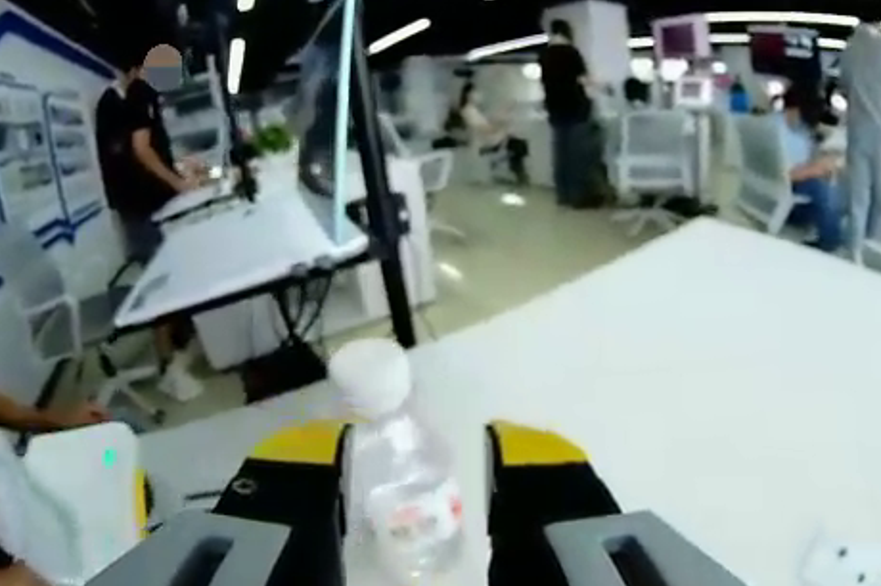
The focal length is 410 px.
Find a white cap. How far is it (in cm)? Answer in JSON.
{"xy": [368, 368], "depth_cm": 14.9}
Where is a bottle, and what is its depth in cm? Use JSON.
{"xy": [403, 487], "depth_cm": 15.4}
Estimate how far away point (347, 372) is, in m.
0.150
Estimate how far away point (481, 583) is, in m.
0.187
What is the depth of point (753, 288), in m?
0.426
